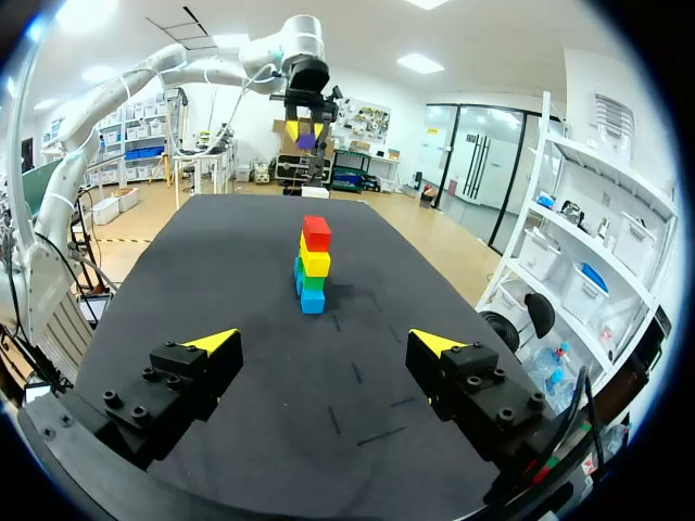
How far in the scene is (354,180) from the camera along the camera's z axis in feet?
13.499

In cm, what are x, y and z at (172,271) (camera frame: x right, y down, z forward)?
(-29.7, 3.5, 34.8)

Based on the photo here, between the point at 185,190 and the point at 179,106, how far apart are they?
65.63 inches

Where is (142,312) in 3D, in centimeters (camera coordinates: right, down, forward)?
(-28.9, 9.0, 25.1)

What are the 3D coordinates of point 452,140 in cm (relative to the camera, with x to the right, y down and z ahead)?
(233.0, -220.3, 366.6)

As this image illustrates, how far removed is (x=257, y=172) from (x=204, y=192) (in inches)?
46.03

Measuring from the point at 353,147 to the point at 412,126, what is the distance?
1466 millimetres

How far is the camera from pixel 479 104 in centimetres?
281.8

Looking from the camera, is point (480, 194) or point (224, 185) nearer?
point (224, 185)

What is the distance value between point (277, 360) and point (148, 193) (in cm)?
391.2

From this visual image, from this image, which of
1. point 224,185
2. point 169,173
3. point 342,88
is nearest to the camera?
point 224,185

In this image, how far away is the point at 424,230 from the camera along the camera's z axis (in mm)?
2975

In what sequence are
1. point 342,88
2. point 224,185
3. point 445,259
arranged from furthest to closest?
point 342,88
point 224,185
point 445,259

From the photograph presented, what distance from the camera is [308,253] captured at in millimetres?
317

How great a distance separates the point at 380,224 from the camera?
73.0 centimetres

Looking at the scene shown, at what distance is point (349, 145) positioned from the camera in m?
4.203

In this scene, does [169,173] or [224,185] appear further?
[169,173]

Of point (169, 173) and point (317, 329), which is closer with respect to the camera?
point (317, 329)

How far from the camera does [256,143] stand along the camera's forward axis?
369.3 centimetres

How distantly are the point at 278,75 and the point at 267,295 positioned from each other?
0.437 m

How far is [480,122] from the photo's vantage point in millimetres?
2944

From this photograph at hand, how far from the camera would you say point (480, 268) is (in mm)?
2282

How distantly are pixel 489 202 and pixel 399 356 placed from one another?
3856 mm
